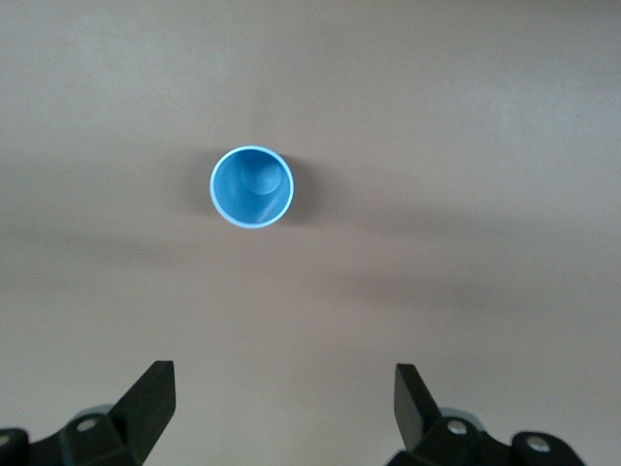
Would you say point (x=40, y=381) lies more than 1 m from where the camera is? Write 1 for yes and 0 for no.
0
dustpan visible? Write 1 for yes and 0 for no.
0
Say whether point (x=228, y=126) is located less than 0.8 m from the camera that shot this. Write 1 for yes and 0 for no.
1
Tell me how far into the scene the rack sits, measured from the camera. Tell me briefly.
I can't answer that: there isn't a rack in the photo.
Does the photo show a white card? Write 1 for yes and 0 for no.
0
